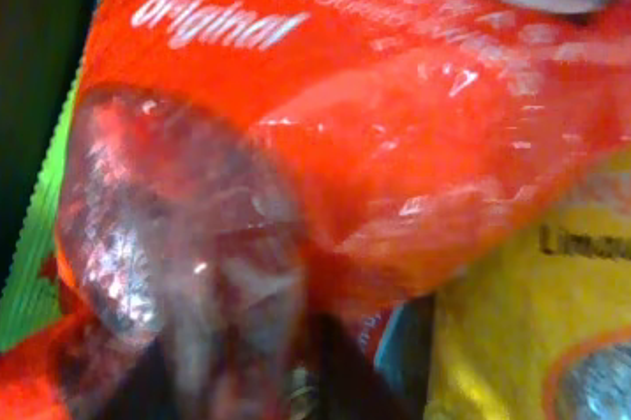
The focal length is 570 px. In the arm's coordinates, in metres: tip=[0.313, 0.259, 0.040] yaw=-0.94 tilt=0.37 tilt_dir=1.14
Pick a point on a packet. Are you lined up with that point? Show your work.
Packet: pixel (623, 353)
Where the gripper would land: (241, 358)
Gap right in the image ≈ 0.057 m
Gap up in the image ≈ 0.005 m
Image right, in the arm's axes = (cos(yaw), sin(yaw)) = (cos(-0.94), sin(-0.94)) = (0.590, -0.808)
Image up, in the arm's axes = (-sin(yaw), cos(yaw)) = (0.808, 0.590)
Move = gap right * image right + gap up * image up = 0.057 * (0.590, -0.808) + 0.005 * (0.808, 0.590) = (0.038, -0.043) m
New position = tip + move = (0.313, 0.259) + (0.038, -0.043) = (0.351, 0.216) m
Distance to move = sqrt(0.038^2 + (-0.043)^2) = 0.057 m
Lined up (within 0.02 m)? 0.057 >= 0.02, so no
